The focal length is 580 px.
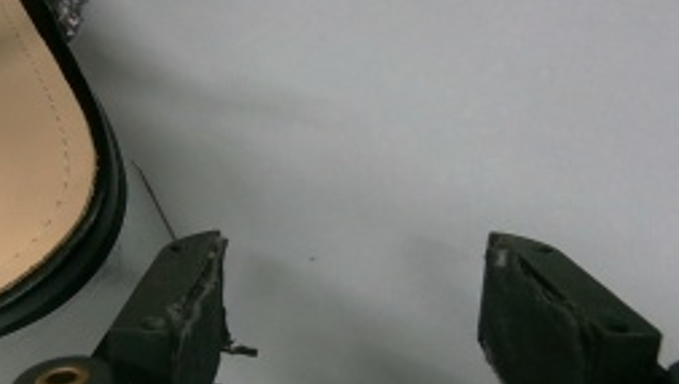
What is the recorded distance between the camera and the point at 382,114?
0.553 feet

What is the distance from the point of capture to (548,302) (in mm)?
79

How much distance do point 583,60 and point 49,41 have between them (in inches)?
5.67

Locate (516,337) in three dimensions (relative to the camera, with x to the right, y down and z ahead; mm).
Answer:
(26, 22, 88)

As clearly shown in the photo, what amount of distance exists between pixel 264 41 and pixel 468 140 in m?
0.069

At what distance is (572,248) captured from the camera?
149 mm

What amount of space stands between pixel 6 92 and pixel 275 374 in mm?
81

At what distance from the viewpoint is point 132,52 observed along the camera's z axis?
180mm

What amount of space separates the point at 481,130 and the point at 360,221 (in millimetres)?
44

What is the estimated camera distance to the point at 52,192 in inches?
3.68

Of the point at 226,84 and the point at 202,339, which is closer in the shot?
the point at 202,339

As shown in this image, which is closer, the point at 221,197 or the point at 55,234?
the point at 55,234

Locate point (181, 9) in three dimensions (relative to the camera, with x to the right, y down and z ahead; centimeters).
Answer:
(-5.1, -5.8, 18.9)

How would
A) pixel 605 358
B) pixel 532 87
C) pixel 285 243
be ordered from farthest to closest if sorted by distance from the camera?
pixel 532 87 → pixel 285 243 → pixel 605 358

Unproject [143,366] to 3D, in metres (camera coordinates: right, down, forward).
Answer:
(-0.023, 0.021, 0.067)

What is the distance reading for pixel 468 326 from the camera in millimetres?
138

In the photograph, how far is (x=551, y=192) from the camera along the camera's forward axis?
0.156 metres

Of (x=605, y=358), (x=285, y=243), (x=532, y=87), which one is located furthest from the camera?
(x=532, y=87)

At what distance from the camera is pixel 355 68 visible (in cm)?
17.7

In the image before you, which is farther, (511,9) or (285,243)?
(511,9)

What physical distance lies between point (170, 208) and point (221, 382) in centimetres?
4.9

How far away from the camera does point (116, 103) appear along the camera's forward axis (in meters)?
0.171

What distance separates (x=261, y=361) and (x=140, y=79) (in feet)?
0.309
